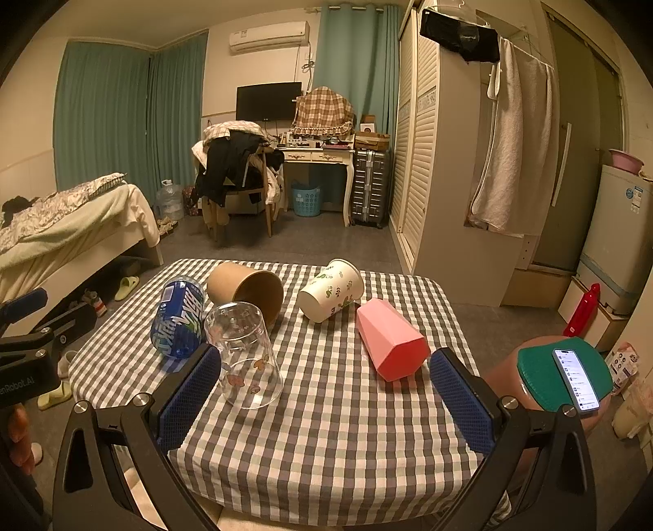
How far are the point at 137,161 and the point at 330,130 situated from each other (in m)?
2.670

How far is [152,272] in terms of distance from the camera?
1411 millimetres

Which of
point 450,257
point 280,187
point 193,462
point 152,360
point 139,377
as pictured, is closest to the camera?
point 193,462

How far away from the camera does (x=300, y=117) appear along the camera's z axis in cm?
209.0

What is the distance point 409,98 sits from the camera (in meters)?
1.506

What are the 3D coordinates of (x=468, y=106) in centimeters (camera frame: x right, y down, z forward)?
(61.6, -72.6, 77.9)

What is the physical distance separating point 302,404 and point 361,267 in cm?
140.0

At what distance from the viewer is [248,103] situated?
214.6cm

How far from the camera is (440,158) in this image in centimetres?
92.2

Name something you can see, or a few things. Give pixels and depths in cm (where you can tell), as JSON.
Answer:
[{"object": "phone", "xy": [576, 380]}, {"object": "pink cup", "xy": [390, 345], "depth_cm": 24.0}, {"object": "clear cup", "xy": [245, 360]}]

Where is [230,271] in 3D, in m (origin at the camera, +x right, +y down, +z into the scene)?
(-0.128, -0.004, 0.318)

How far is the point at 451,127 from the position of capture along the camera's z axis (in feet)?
2.768

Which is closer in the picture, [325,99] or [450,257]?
[450,257]

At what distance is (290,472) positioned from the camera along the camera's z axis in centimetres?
16.7

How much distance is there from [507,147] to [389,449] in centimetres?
118.9

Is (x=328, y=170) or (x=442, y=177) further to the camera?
(x=328, y=170)

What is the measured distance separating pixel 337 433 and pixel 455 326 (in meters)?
0.243

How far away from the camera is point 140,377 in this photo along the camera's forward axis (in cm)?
23.1
